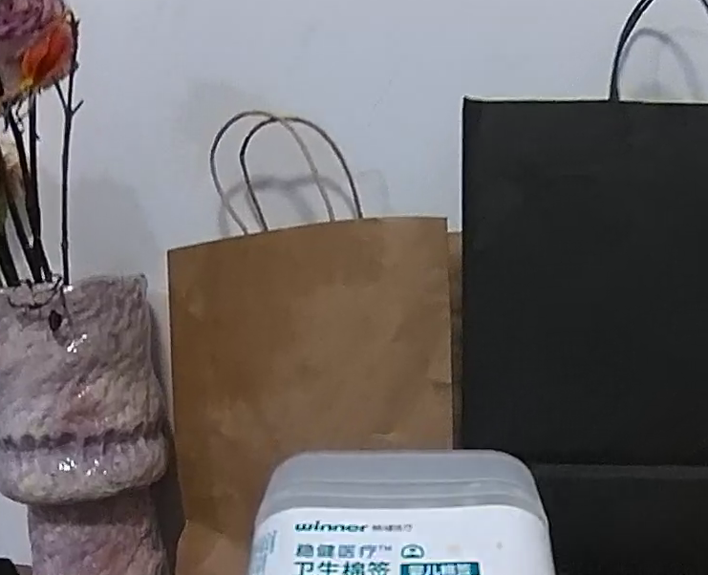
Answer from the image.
Estimate how far pixel x=93, y=324 lies from pixel x=552, y=368 in the physical scene. Give it in centimetres. A rough figure will do. Spell it out.
twenty-nine centimetres
Distance of pixel x=552, y=368 from the lens in centimetres? A rough figure will do. Spell it out.
thirty-six centimetres
Give me the depth of pixel x=69, y=473. Give it in centimetres. A rough figure will do. Spell it out.
forty-three centimetres
How far from the camera would you say pixel x=654, y=157 is in centimetres? A rough figure will do. Spell it out.
thirty-five centimetres
Give me the depth of pixel x=332, y=65. Give it in centimetres. A rough figure will do. Spell it out.
fifty-one centimetres
Which is at less depth: pixel x=287, y=485 or pixel x=198, y=460?
pixel x=287, y=485
